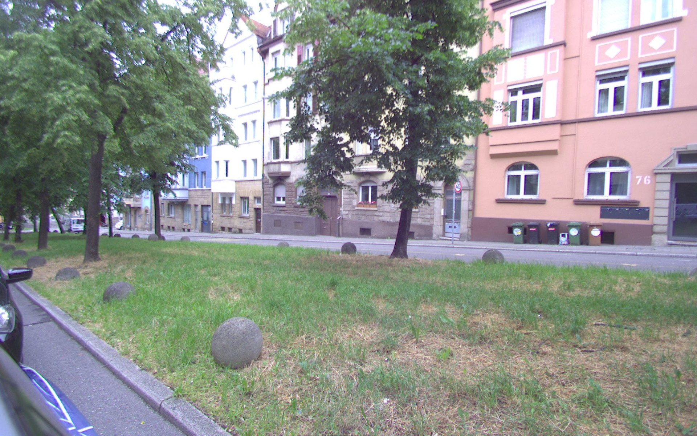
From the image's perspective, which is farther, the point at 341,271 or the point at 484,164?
the point at 484,164

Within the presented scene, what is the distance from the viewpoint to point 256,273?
7.15m

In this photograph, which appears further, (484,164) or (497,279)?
(484,164)

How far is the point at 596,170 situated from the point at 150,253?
17.5 m

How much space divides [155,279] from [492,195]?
49.4 feet

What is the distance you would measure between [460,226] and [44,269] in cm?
1709

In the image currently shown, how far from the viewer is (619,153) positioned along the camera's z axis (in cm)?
1409

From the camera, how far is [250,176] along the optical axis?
1234 inches

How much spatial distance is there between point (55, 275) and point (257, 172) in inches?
855

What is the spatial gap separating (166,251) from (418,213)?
12.8 meters

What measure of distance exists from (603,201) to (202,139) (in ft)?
50.6

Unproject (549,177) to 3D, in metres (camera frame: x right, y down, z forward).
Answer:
(9.00, -1.66, 15.76)

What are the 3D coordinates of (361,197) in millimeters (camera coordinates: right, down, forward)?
(1203, -1226, 23464)

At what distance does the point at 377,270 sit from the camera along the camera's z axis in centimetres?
734

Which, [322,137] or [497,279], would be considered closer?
[497,279]

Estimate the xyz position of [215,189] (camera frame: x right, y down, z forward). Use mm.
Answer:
(-11750, -2417, 33359)

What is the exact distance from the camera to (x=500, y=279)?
6.25 metres

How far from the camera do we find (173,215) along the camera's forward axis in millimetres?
42739

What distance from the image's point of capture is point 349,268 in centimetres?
790

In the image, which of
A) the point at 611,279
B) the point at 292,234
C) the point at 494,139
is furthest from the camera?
the point at 292,234

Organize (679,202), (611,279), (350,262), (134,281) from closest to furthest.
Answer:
(611,279), (134,281), (350,262), (679,202)

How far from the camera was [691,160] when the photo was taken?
42.6 feet

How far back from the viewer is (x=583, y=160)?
14902 millimetres
